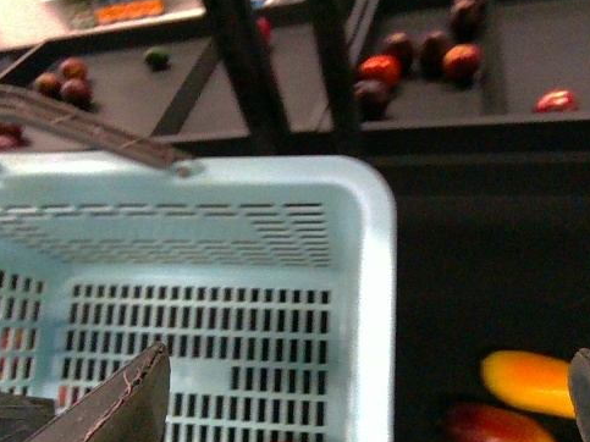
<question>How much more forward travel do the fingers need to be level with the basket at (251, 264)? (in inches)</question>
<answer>about 13.0 inches</answer>
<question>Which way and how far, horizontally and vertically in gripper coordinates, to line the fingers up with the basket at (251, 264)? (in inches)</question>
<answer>left by 3.4 inches and down by 6.9 inches</answer>
